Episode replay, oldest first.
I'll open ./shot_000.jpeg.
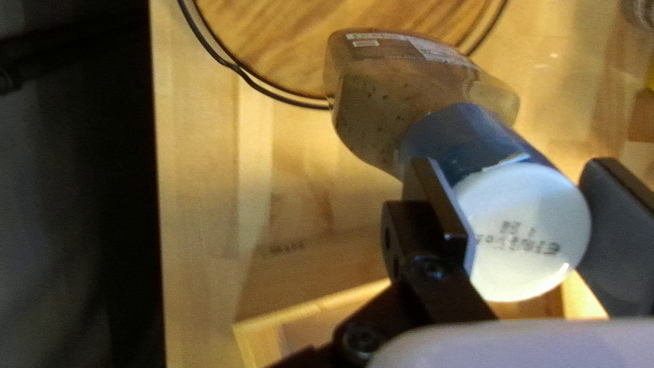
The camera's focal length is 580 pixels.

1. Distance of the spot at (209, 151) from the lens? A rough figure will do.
49 centimetres
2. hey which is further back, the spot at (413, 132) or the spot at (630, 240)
the spot at (413, 132)
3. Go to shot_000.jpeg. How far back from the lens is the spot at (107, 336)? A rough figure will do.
77 centimetres
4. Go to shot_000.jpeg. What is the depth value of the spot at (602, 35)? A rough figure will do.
45 centimetres
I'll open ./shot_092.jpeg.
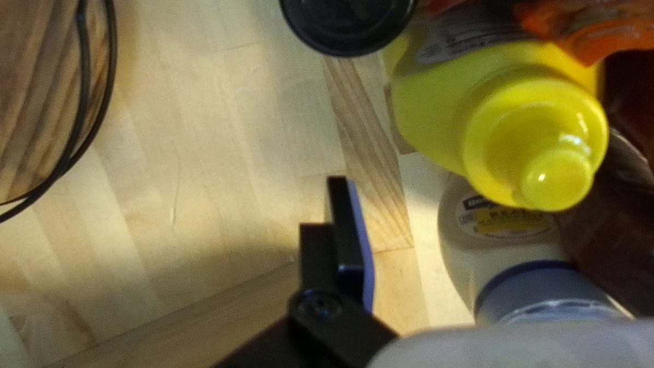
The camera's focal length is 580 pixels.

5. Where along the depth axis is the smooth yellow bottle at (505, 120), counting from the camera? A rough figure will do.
17 centimetres
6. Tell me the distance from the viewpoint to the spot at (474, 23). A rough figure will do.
20 centimetres
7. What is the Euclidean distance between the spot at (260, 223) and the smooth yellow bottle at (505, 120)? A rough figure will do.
21 centimetres
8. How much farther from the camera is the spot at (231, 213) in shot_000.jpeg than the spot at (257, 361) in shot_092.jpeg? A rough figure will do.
41 centimetres
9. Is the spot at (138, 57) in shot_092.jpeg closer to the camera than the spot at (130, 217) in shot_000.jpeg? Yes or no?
yes
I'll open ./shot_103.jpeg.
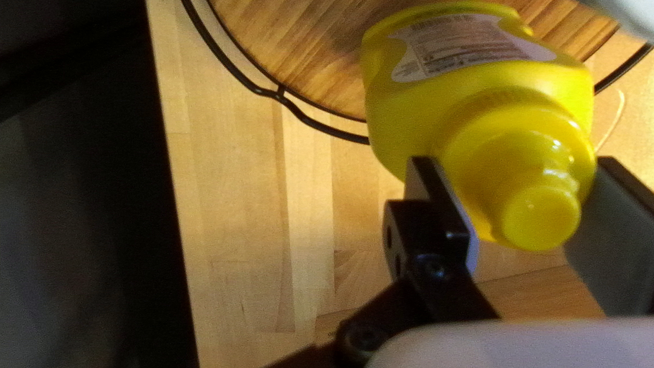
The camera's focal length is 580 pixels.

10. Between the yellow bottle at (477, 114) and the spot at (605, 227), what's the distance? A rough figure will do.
4 centimetres
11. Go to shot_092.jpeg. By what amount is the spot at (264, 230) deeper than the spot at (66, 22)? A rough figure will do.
8 centimetres
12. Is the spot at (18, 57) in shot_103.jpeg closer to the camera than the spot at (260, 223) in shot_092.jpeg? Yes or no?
no
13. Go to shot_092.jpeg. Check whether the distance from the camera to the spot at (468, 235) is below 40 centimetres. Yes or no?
yes
